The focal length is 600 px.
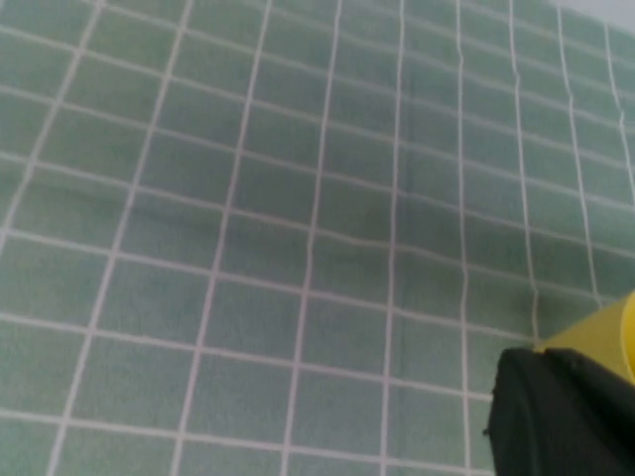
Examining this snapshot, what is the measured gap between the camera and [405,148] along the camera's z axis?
14.96 inches

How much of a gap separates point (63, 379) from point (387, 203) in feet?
0.64

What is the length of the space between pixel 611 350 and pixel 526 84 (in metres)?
0.25

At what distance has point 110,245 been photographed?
289 millimetres

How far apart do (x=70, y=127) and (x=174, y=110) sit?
0.06 meters

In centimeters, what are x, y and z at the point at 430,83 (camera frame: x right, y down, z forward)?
(8.2, -11.3, 41.8)

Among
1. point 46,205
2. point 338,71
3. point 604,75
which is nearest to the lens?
point 46,205

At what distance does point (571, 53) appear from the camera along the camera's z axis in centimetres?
49.2

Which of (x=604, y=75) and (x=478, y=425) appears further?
(x=604, y=75)

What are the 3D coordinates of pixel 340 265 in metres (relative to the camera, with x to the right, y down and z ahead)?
(0.016, 0.010, 0.324)

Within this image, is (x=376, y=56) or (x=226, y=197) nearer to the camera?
(x=226, y=197)

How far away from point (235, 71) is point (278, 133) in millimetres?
50

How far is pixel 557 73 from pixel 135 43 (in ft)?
1.04

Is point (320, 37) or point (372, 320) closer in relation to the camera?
point (372, 320)

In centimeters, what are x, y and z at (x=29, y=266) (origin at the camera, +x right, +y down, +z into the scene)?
(-12.7, 0.9, 27.3)

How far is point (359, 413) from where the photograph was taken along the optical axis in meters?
0.29

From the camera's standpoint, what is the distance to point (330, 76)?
0.39 metres

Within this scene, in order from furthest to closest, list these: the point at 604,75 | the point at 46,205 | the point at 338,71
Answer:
the point at 604,75 → the point at 338,71 → the point at 46,205

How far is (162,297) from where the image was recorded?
28.5cm

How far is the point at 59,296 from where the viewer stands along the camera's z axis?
271mm

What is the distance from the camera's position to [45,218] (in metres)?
0.28

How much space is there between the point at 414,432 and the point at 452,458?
23 mm

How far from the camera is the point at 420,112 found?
15.78 inches
